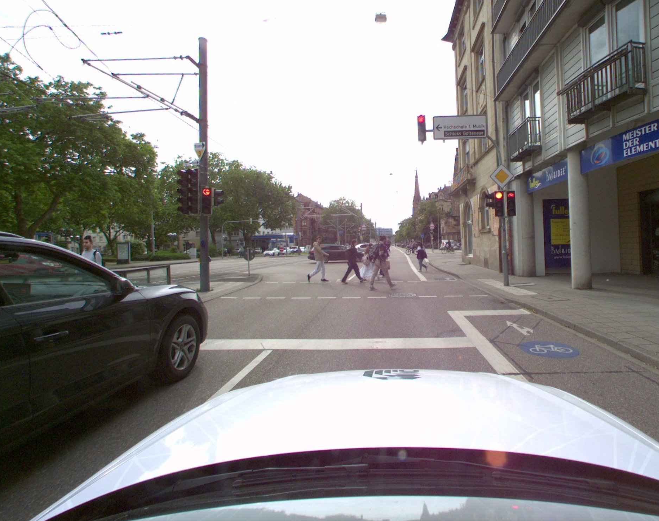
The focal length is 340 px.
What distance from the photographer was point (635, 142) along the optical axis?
6331mm

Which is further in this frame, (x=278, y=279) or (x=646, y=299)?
(x=278, y=279)

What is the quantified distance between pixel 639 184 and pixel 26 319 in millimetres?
15312

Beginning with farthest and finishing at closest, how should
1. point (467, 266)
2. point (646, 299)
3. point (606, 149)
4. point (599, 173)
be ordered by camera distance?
point (467, 266), point (599, 173), point (606, 149), point (646, 299)

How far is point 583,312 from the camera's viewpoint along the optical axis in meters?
5.79

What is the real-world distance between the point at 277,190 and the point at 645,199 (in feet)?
231

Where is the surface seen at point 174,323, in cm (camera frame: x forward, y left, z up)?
(413, 163, -67)

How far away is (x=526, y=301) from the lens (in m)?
7.16

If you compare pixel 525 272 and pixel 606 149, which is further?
pixel 525 272

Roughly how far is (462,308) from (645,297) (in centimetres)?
419

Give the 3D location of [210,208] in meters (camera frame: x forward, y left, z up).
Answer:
(11.14, 3.49, 1.58)

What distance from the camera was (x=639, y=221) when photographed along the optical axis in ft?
34.3

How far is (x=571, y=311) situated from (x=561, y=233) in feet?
25.5

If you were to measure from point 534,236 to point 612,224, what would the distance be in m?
3.05

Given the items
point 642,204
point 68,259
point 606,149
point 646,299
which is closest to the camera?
point 68,259

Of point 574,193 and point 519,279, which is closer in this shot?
point 574,193

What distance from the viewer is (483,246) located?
1644cm

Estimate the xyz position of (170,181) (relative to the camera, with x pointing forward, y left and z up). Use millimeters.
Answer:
(77449, 32173, 16666)

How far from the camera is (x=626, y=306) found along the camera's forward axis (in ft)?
19.3

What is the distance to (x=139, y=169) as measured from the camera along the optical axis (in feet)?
141

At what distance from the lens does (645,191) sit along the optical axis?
10.3 m

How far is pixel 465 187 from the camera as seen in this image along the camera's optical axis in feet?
61.6

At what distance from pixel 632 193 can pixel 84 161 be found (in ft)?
128
